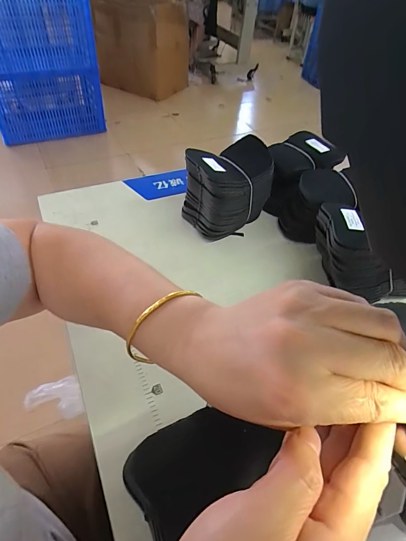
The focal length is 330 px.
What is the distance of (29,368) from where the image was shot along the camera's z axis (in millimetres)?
995

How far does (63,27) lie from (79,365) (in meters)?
2.19

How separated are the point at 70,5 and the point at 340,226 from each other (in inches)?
79.42

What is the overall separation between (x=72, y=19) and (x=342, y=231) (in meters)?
2.13

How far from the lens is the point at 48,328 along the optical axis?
0.97 m

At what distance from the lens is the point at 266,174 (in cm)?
49.2

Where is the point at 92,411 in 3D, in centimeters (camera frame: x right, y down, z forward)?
(-11.8, 14.9, 35.4)

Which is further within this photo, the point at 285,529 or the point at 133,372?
the point at 133,372

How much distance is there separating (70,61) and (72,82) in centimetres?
11.2

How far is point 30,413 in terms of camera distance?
998 millimetres

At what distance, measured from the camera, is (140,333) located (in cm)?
21.3

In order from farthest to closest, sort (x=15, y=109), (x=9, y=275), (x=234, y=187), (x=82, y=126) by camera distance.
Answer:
(x=82, y=126) > (x=15, y=109) > (x=234, y=187) > (x=9, y=275)

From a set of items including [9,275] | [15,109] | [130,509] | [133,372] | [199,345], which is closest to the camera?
[199,345]

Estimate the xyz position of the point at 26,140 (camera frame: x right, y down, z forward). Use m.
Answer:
(-1.065, -0.780, 2.004)

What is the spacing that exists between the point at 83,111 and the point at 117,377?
7.703 feet

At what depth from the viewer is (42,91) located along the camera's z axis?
6.563 feet

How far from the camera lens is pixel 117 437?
0.33m

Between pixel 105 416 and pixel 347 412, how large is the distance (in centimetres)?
27.8

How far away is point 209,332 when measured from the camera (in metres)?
0.19

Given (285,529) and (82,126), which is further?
(82,126)

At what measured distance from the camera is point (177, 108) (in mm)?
2473

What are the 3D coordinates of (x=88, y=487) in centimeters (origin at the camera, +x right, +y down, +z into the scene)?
(-13.7, 26.0, 40.0)

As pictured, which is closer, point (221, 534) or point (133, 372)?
point (221, 534)
